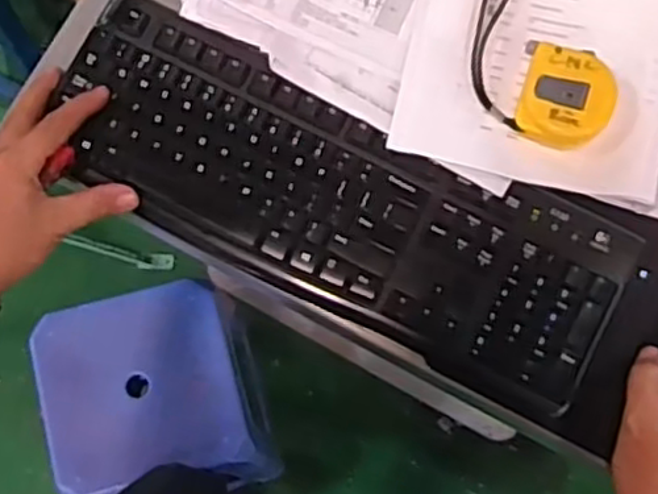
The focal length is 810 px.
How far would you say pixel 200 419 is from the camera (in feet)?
3.562

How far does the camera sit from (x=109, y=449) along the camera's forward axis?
1.088m

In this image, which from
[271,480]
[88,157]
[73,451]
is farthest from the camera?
[271,480]

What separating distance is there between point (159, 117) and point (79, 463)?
642mm

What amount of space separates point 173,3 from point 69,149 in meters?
0.145

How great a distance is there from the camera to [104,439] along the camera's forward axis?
1.093m

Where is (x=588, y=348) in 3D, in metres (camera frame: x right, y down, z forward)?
(0.186, 0.073, 0.589)

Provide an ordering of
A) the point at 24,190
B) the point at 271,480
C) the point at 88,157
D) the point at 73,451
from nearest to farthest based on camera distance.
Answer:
the point at 24,190 → the point at 88,157 → the point at 73,451 → the point at 271,480

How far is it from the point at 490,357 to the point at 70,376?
2.378 feet

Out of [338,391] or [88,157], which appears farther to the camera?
[338,391]

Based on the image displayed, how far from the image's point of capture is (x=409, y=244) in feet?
1.974

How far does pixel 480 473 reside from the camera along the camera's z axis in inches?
64.57

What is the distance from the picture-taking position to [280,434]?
5.310 feet

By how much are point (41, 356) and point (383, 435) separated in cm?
75.1

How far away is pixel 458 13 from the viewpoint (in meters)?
0.641

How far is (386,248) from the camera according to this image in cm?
60.1

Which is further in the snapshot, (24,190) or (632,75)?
(632,75)

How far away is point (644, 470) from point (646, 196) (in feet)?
0.640

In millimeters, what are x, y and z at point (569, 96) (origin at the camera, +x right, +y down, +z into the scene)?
(171, -107, 592)

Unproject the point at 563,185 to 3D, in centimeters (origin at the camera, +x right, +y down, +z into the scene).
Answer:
(17.3, -4.5, 60.9)

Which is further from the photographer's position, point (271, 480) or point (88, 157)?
point (271, 480)

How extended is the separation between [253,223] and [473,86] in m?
0.196

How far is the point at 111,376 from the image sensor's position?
1.119 metres
